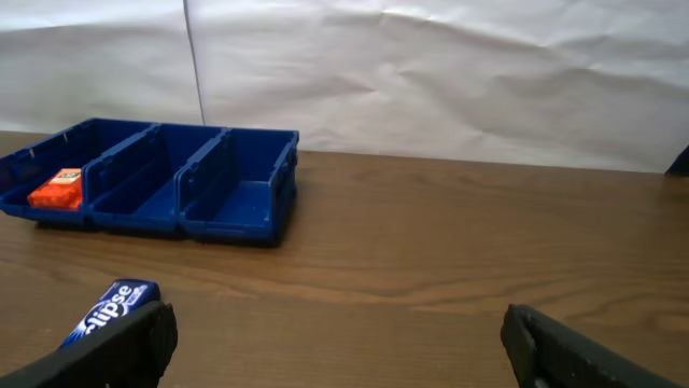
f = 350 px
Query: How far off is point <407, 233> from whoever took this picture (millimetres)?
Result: 422 mm
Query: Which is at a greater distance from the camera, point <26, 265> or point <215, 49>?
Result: point <215, 49>
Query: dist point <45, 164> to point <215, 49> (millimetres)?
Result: 277 mm
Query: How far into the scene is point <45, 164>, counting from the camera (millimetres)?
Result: 410 mm
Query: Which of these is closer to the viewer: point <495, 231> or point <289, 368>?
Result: point <289, 368>
